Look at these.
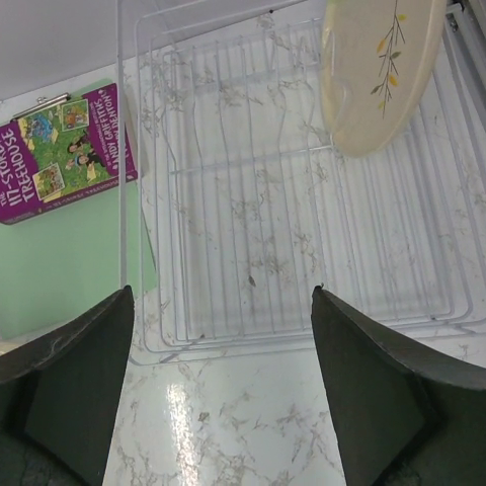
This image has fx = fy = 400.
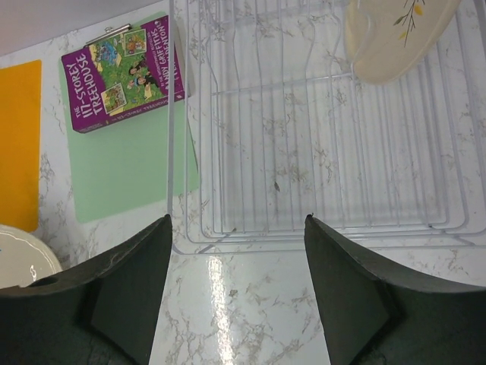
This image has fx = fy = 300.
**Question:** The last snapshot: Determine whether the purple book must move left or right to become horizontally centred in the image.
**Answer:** right

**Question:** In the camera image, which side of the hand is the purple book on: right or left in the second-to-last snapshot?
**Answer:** left

